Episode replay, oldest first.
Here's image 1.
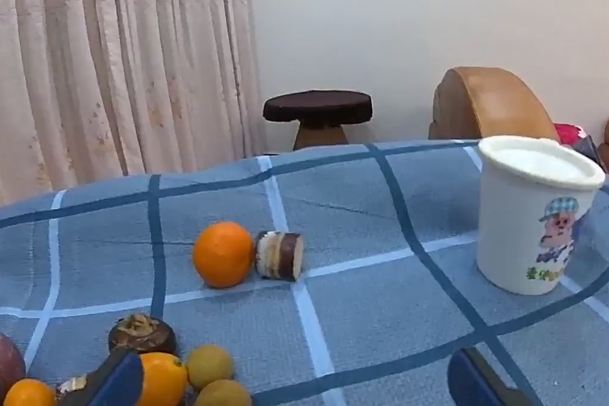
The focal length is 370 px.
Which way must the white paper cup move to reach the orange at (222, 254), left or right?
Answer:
left
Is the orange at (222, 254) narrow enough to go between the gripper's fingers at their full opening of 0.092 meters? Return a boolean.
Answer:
True
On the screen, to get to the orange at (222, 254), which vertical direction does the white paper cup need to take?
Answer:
down
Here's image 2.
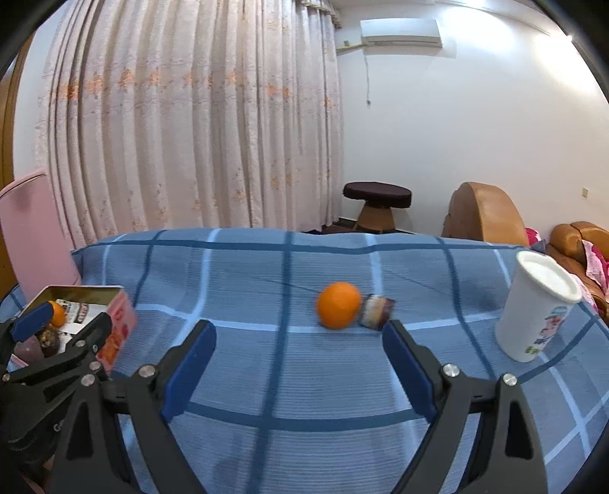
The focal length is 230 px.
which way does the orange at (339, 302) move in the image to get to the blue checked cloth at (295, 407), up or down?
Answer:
down
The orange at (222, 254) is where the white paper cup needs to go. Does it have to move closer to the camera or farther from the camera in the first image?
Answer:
farther
